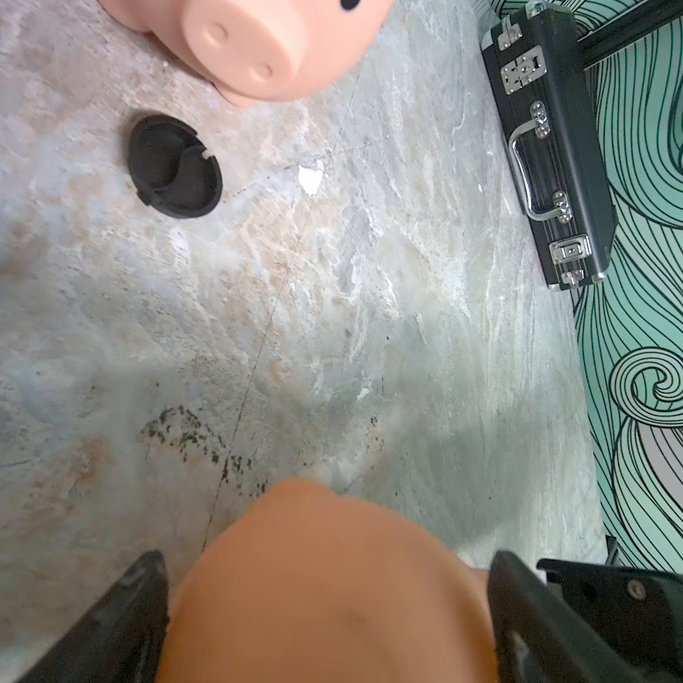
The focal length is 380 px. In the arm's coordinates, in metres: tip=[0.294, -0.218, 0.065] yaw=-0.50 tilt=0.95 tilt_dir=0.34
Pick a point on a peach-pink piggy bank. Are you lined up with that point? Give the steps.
Peach-pink piggy bank: at (267, 48)
Spot straight below the gripper: (207, 521)
Error right in the image ≈ -0.014 m, after correcting for the viewing angle (in raw pixels, the point is right of the landing spot)
Error up in the image ≈ 0.137 m
Image right, in the arm's axes = (cos(yaw), sin(yaw)) = (cos(-0.50), sin(-0.50)) = (0.878, -0.479)
Image up, in the arm's axes = (-sin(yaw), cos(yaw)) = (0.479, 0.878)
Move = error right * image right + error up * image up = -0.014 * (0.878, -0.479) + 0.137 * (0.479, 0.878) = (0.053, 0.127) m
New position = tip + move = (0.294, -0.218) + (0.053, 0.127) = (0.347, -0.091) m
Distance to move = sqrt(0.053^2 + 0.127^2) = 0.138 m
Lined up (within 0.02 m)? 0.138 >= 0.02, so no
